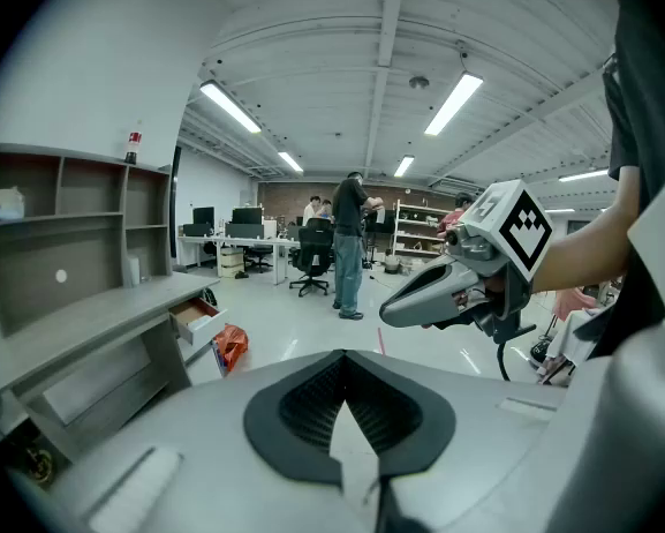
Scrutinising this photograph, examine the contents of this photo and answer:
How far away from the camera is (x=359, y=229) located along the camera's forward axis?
6.168 ft

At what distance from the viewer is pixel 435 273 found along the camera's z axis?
0.625 ft

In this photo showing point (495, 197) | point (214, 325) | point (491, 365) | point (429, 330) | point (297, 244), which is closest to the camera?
point (495, 197)

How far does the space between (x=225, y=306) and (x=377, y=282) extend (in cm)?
266.9

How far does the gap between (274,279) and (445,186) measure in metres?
5.13

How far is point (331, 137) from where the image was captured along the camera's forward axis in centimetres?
309.2

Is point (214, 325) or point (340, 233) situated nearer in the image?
point (214, 325)

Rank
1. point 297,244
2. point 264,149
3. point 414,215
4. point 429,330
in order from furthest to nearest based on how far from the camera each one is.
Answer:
point 414,215 > point 264,149 > point 297,244 > point 429,330

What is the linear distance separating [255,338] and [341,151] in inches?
162.82

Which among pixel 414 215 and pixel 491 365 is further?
pixel 414 215

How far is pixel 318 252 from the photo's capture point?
96.84 inches

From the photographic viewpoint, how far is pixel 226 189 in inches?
167.71

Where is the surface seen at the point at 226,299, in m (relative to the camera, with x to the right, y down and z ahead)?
(-1.479, 0.456, 2.219)

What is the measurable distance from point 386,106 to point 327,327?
3.12 meters

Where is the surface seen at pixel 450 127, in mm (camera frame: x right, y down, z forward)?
(1925, -2349, 2051)

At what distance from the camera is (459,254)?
0.17 m

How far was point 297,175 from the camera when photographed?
5072mm

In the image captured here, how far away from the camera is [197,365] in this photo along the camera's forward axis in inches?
27.31

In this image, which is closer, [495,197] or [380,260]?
[495,197]

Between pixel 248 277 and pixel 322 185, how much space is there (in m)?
3.53

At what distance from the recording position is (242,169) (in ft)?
13.89

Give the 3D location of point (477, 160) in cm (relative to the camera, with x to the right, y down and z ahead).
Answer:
(312.2, -232.5, 268.8)

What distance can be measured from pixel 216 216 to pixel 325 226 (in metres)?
3.59
